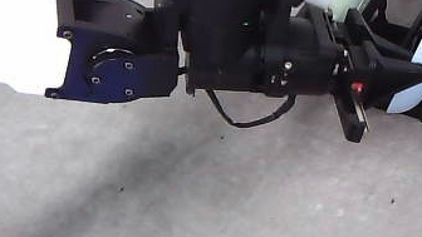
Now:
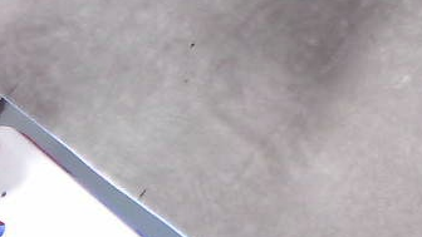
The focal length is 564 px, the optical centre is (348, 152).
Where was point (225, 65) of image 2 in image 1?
[154, 206]
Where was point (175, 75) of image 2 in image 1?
[105, 218]
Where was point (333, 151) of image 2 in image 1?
out of view
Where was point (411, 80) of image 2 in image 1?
[323, 208]
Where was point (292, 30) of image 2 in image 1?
[215, 171]
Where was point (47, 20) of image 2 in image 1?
out of view
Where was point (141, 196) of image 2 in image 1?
out of view
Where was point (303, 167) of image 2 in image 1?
out of view
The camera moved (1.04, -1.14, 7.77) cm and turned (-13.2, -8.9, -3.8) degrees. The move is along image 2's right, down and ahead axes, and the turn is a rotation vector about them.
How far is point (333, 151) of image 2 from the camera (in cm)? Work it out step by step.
Match in image 1: out of view, so can't triangulate
Depth by eye ≈ 48.8 cm
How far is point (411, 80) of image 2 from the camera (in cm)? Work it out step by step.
Match in image 1: (323, 208)
Lens distortion: small
Without the rotation = (323, 208) rotated by (13.2, 8.9, 3.8) degrees = (412, 78)
Disparity in y = 78 - 80 = -2 px, too small to triangulate
Depth by eye ≈ 49.4 cm
